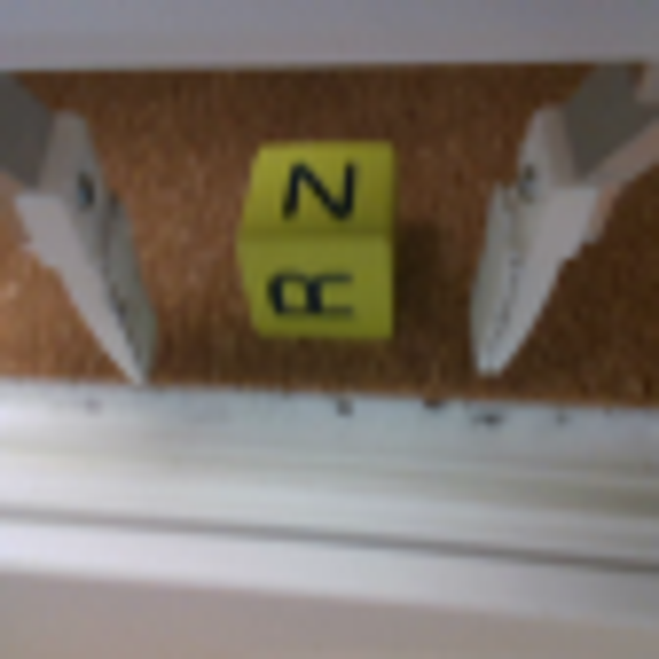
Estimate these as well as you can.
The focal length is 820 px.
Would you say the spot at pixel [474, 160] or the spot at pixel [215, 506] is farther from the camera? The spot at pixel [474, 160].
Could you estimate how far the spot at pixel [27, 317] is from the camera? 21.6 centimetres.
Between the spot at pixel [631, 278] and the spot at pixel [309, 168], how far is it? 8.5 centimetres.
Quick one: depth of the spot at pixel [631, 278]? 20.7 centimetres.
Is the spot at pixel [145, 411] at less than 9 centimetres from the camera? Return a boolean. False
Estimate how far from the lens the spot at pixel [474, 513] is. 18.6 centimetres.
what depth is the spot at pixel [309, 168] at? 18.8 centimetres.
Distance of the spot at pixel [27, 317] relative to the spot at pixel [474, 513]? 12.4 centimetres.
